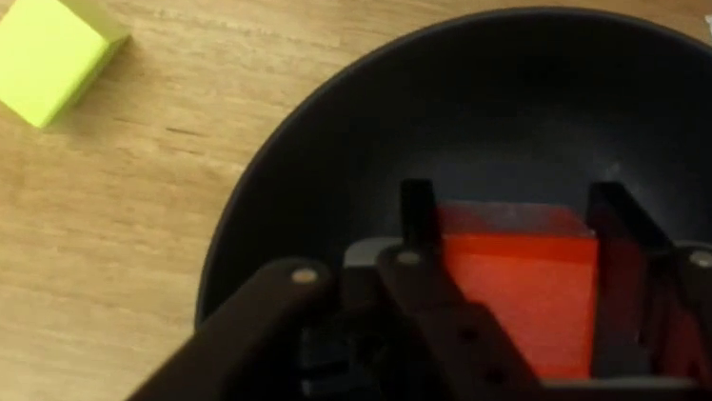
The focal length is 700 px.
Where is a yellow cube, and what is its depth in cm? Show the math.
Location: (56, 38)
Edge pixels: (5, 15), (88, 84)
Size in the image = √((88 − 5)² + (84 − 15)²) = 108 px
Real size ≈ 3.0 cm
Depth = focal length × real size ÷ size in the image = 700 × 3.0 ÷ 108 = 19.4 cm
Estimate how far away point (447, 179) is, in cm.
23.0
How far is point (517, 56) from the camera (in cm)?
18.4
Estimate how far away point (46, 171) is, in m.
0.235
